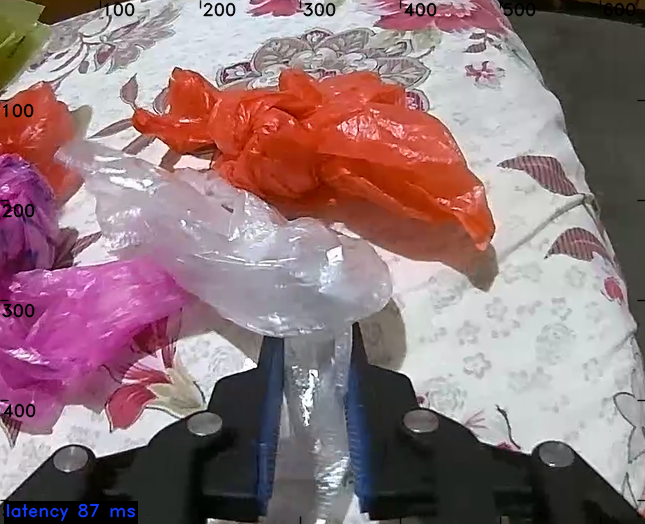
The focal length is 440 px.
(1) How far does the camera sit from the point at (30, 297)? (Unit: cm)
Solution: 13.1 cm
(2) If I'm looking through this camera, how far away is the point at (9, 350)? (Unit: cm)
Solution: 11.9 cm
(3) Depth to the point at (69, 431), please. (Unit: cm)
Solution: 12.4 cm
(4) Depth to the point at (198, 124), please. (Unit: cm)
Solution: 17.2 cm
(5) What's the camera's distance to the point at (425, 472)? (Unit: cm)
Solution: 7.0 cm
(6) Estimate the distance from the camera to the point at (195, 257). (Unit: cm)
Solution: 12.4 cm
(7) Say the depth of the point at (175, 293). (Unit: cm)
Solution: 14.1 cm
